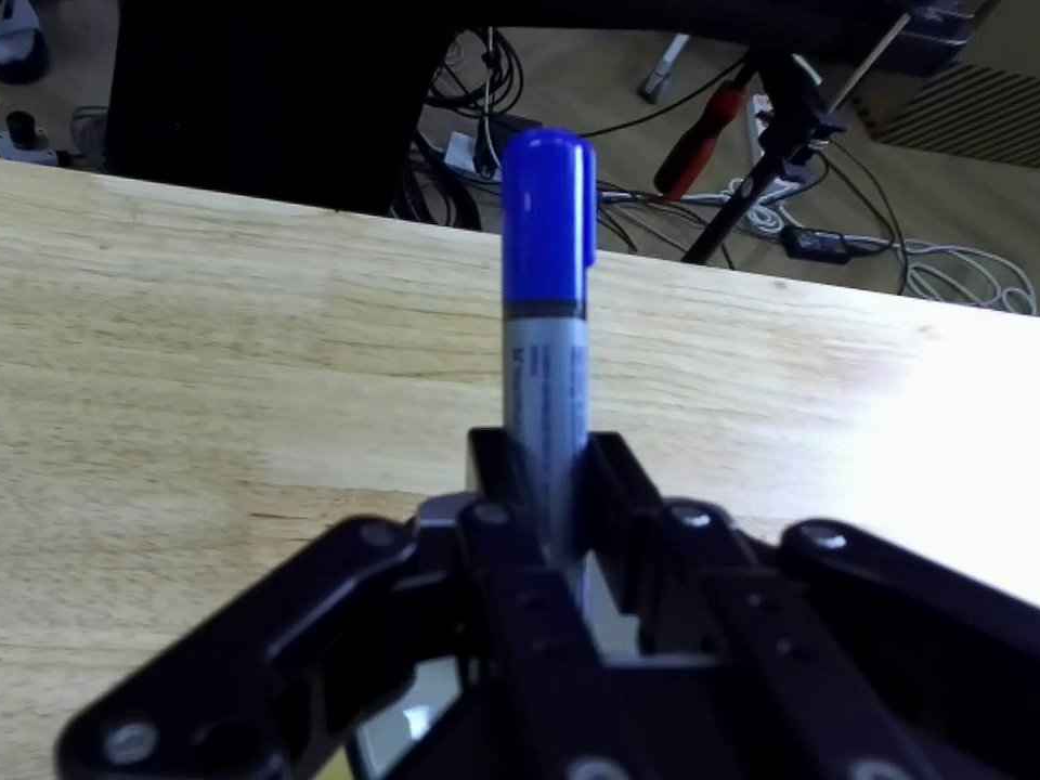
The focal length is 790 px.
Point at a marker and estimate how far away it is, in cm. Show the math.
Position in the image: (544, 375)
Edges: (503, 345), (587, 345)
Size in the image = 587 - 503 = 84 px
True size ~ 1.7 cm
Depth = focal length * true size / size in the image = 790 * 1.7 / 84 = 16.0 cm
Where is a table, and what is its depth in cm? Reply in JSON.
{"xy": [35, 456], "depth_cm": 25.8}
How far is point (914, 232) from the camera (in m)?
1.762
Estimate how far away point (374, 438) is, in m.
0.295
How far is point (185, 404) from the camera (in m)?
0.282
